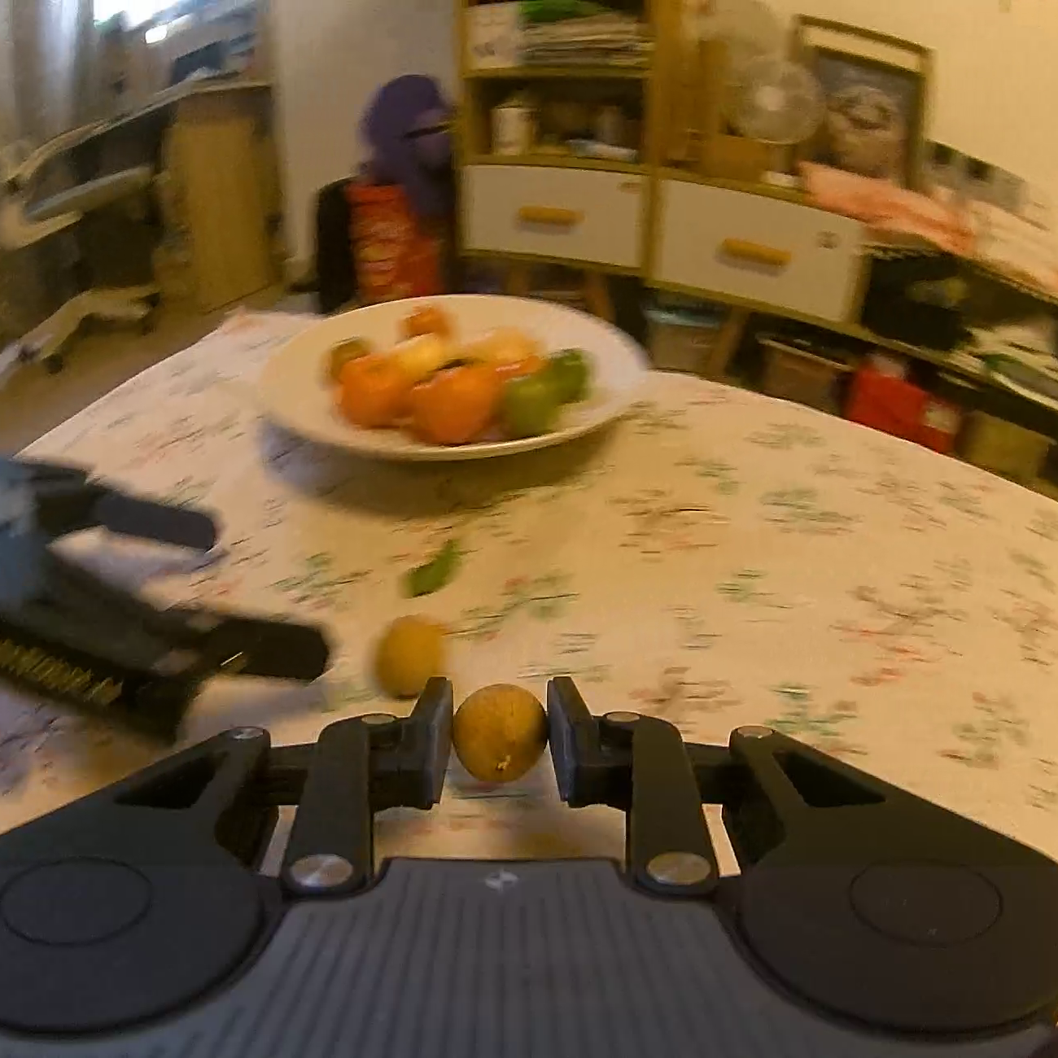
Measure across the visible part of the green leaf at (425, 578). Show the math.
Physical size: about 2.9 cm
Endpoints: (406, 594), (459, 553)
Size in pixels = sqrt((459 - 406)^2 + (594 - 553)^2) = 67 px
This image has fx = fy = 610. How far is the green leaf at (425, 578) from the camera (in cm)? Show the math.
Depth = focal length * physical size / size in pixels = 610 * 2.9 / 67 = 26.4 cm
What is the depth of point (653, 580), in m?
0.238
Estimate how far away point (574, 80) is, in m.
0.929
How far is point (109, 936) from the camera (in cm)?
3.9
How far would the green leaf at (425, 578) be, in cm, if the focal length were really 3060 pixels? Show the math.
Depth = focal length * physical size / size in pixels = 3060 * 2.9 / 67 = 132.4 cm
